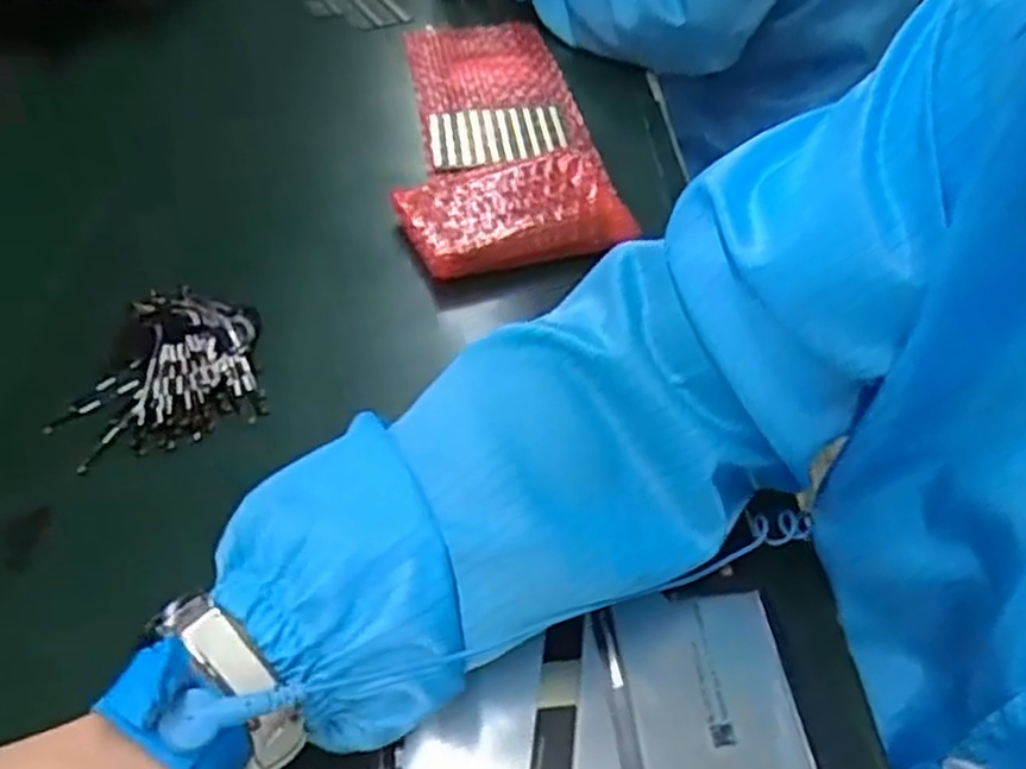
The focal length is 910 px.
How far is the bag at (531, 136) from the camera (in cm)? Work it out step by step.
Edge pixels: (515, 21), (515, 269)
Physical size ≈ 18.3 cm
Apparent size = 269 − 21 = 248 px
Distance from the camera = focal length × physical size ÷ apparent size = 910 × 18.3 ÷ 248 = 67.1 cm
